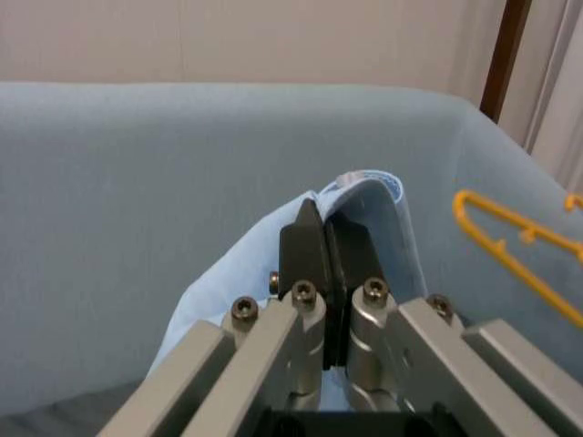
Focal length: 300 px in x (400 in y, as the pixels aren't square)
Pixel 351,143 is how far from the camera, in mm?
586 mm.
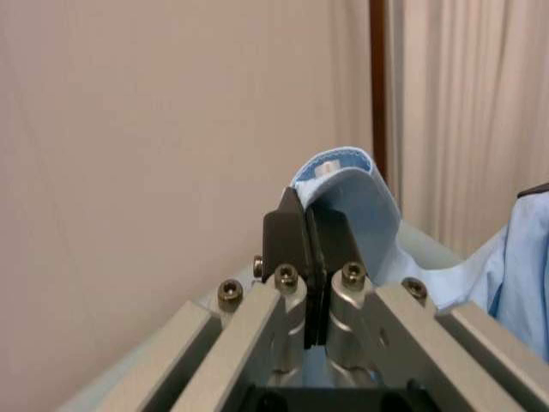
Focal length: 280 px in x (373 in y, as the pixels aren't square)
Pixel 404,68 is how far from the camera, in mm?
1067 mm.
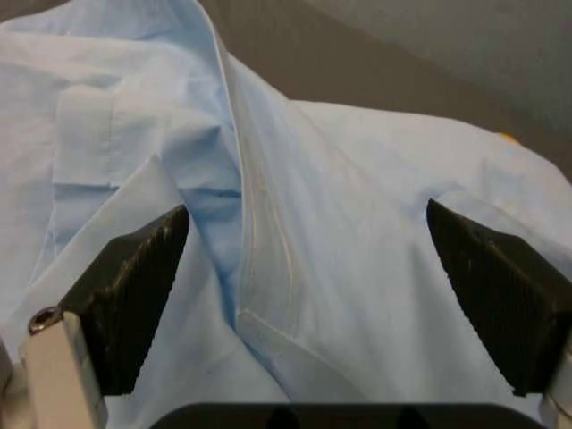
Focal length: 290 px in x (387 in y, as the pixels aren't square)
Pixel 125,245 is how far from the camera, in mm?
89 mm.
